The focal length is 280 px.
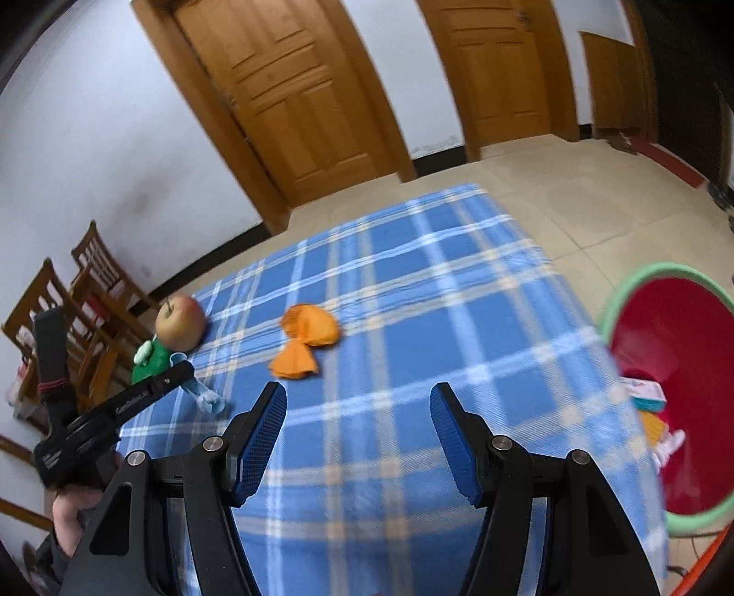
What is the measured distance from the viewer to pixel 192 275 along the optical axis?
6.225 feet

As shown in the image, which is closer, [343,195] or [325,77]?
[325,77]

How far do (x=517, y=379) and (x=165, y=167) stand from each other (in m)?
1.945

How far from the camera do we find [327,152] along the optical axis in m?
1.616

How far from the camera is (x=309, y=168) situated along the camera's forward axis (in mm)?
1698

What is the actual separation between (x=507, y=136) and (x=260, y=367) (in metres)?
2.145

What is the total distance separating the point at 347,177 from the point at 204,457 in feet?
6.358

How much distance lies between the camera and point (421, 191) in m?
1.446

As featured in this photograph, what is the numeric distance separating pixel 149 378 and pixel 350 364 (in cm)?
15.5

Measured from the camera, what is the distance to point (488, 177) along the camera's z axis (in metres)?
1.317

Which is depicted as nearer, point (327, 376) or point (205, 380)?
point (327, 376)

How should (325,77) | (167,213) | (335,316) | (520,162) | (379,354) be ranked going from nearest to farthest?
(379,354) → (335,316) → (325,77) → (520,162) → (167,213)

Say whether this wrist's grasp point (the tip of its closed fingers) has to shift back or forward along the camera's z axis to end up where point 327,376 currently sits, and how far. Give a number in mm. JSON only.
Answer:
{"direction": "forward", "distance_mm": 85}

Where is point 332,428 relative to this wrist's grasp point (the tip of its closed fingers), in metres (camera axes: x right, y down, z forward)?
(-0.021, 0.042, 0.055)

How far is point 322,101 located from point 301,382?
1.756m

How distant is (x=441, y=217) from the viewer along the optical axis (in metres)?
0.290

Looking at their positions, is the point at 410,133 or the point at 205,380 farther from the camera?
the point at 410,133

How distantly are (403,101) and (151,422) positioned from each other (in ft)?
5.488

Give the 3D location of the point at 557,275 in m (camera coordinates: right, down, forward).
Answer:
(0.158, -0.031, 0.187)

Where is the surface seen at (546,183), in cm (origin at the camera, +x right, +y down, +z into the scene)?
(96.1, -67.9, 112.6)

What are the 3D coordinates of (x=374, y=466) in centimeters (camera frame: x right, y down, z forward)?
(0.8, 9.4, 15.6)

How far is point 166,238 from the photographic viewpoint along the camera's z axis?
1627 millimetres

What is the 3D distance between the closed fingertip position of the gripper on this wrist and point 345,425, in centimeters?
6.7

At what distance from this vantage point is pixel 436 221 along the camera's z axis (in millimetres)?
289

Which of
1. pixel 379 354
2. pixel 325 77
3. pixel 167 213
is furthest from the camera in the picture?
pixel 167 213

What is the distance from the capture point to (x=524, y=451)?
0.068m

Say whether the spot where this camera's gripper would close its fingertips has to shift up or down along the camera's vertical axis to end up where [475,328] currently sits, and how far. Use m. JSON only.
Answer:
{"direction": "up", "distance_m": 0.026}
